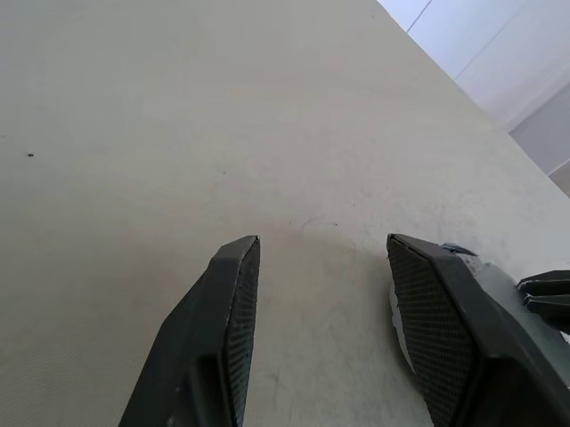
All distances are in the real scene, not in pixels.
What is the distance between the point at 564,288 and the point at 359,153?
14.5cm

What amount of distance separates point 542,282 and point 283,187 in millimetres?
154

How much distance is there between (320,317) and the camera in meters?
0.151

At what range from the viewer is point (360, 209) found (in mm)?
215

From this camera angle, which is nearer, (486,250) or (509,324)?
(509,324)

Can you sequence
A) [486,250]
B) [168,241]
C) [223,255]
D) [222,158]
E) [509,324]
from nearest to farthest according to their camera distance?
[509,324]
[223,255]
[168,241]
[222,158]
[486,250]

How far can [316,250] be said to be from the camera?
0.176 m

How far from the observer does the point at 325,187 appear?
0.213m

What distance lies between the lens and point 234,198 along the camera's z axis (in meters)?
0.170

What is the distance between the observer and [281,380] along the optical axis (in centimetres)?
12.5

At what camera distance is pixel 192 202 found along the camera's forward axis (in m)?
0.156

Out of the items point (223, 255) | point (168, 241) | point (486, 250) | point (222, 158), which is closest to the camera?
point (223, 255)

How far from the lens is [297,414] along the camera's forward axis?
4.76 inches

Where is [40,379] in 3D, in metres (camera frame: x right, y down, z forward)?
(-0.066, 0.044, 0.093)

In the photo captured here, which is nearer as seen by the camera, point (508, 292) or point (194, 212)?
point (194, 212)

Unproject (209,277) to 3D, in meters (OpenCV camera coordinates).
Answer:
(-0.016, 0.013, 0.073)

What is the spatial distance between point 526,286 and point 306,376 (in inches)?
5.87

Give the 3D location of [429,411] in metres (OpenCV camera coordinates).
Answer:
(0.031, 0.042, 0.074)

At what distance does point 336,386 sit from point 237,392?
0.264ft

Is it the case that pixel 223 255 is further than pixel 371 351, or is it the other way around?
pixel 371 351

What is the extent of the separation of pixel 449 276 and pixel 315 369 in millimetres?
83

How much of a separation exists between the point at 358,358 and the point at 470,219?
0.560 feet

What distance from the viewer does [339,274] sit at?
0.569 feet
